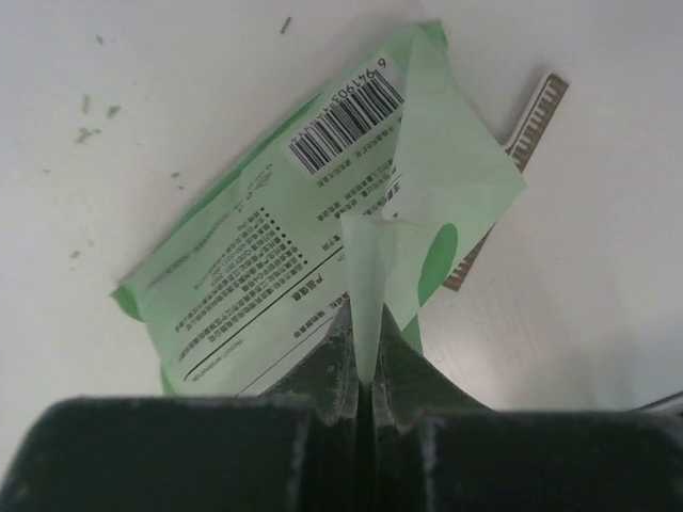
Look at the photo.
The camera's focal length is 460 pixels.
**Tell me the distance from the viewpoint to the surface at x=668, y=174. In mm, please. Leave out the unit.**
276

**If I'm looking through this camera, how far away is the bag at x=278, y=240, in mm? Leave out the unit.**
305

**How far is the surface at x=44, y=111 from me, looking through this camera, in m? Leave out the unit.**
0.31

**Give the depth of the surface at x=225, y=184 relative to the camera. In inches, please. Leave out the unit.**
12

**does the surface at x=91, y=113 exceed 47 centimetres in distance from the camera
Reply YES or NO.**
NO.

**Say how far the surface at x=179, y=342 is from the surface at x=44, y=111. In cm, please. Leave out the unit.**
18

